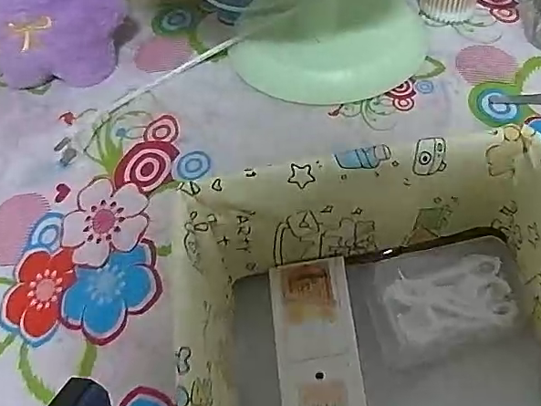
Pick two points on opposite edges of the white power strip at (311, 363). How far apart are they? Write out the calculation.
Actual size ≈ 4.3 cm
Edges: (278, 368), (359, 358)
Size in the image = sqrt((359 - 278)^2 + (368 - 358)^2) = 82 px
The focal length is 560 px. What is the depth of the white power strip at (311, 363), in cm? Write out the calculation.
Depth = focal length * actual size / size in the image = 560 * 4.3 / 82 = 29.4 cm
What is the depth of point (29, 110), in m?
0.449
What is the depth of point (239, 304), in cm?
32.7
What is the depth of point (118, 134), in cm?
42.7
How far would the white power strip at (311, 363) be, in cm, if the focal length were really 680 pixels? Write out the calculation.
Depth = focal length * actual size / size in the image = 680 * 4.3 / 82 = 35.7 cm
